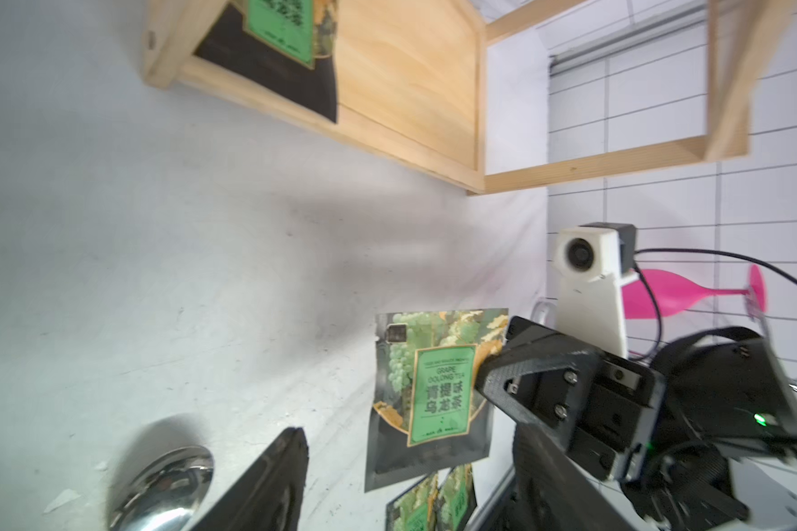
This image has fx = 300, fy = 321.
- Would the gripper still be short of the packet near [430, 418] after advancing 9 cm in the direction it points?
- no
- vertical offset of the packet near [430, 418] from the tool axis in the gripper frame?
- down 4.3 cm
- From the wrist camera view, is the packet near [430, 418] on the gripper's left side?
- no
